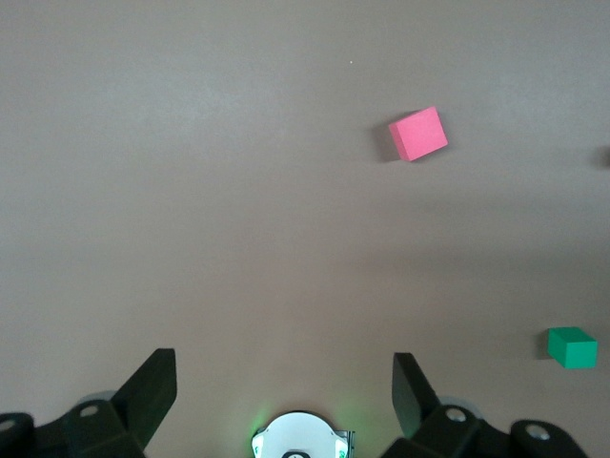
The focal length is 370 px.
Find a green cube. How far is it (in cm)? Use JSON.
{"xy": [573, 347], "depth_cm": 61.6}
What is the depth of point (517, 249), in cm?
62.5
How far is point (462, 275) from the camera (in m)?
0.640
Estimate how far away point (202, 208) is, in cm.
63.1
